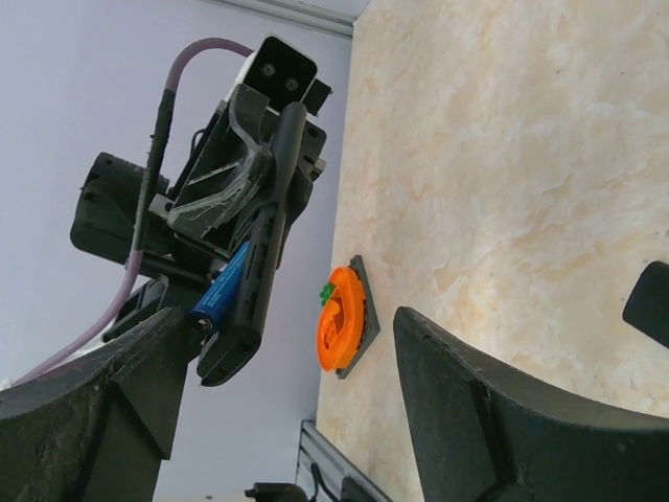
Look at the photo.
Prompt: sideways move needed to align with the remote at <268, 251>?
Response: 7 mm left.

Prompt: lateral offset of the blue battery at <223, 290> from the gripper fingers?
A. 22 mm right
B. 22 mm left
Response: B

Prompt: Along the tool's pointing axis, how far past the tip is the blue battery at <223, 290>?
Response: 7 mm.

